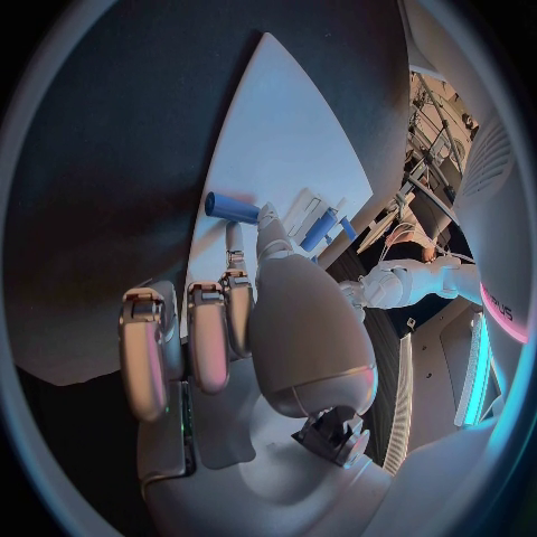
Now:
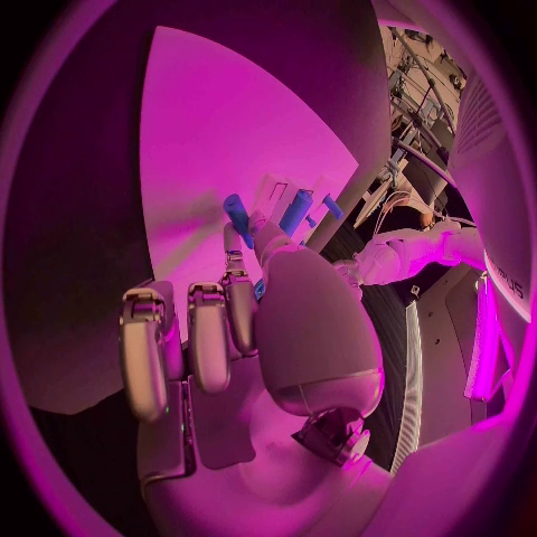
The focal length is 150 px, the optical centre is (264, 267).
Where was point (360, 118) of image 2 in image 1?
[382, 152]
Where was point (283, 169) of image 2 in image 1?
[317, 186]
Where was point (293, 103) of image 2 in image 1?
[337, 132]
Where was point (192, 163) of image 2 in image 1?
[254, 160]
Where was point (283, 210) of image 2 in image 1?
[311, 223]
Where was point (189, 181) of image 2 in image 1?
[247, 175]
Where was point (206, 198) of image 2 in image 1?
[255, 196]
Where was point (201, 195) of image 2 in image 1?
[252, 191]
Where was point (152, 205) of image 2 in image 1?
[209, 186]
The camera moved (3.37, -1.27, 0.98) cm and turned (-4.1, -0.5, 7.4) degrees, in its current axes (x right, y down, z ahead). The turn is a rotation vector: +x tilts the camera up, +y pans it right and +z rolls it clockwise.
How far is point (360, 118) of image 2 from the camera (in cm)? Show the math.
In image 1: (382, 152)
Lens distortion: too large to triangulate
Depth by eye: about 16.1 cm
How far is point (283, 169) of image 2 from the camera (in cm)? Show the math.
In image 1: (317, 186)
Lens distortion: too large to triangulate
Depth by eye: about 15.0 cm
